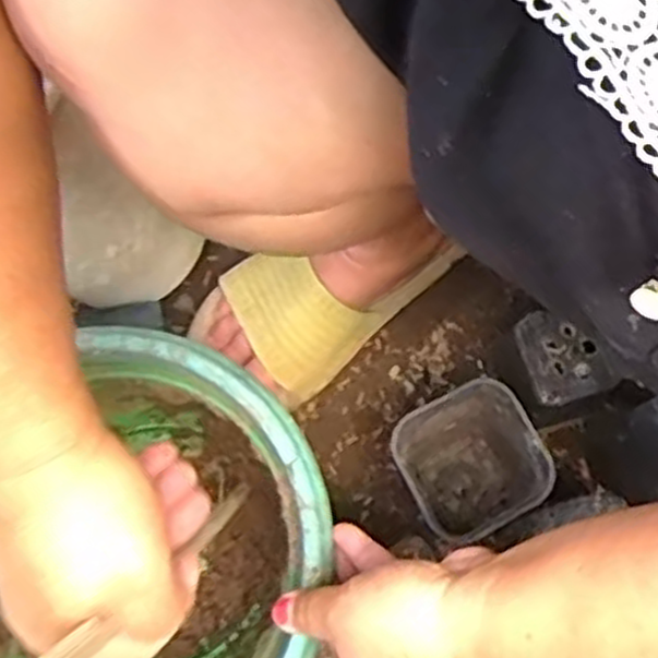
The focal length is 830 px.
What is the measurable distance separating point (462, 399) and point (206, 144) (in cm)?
31.9

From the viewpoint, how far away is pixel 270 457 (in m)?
0.494

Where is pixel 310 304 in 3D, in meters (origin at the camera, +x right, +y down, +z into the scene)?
(-0.011, -0.018, 0.579)

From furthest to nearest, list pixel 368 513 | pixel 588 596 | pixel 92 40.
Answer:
1. pixel 368 513
2. pixel 588 596
3. pixel 92 40

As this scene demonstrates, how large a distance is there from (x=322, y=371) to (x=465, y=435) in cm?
11.5

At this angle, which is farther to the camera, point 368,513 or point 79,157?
point 368,513

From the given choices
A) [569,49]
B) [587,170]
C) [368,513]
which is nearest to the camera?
[569,49]

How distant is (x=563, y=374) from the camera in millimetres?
551

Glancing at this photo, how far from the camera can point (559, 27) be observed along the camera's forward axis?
181 millimetres

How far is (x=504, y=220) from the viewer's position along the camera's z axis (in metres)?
0.263

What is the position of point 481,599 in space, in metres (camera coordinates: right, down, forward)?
(0.064, 0.111, 0.352)

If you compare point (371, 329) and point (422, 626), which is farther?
point (371, 329)

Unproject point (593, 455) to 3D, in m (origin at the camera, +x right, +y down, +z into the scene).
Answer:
(0.200, 0.095, 0.619)

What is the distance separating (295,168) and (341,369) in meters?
0.378

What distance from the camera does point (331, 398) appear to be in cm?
64.1

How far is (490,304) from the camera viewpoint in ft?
2.141

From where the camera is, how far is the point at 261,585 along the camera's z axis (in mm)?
596

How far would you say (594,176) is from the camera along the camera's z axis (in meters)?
0.213

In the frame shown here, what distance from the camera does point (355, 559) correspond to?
0.455m

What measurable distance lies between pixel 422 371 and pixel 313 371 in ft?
0.283

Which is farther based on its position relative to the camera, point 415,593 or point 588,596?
point 415,593

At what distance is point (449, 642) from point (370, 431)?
0.929 feet

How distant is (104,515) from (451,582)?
0.147 m
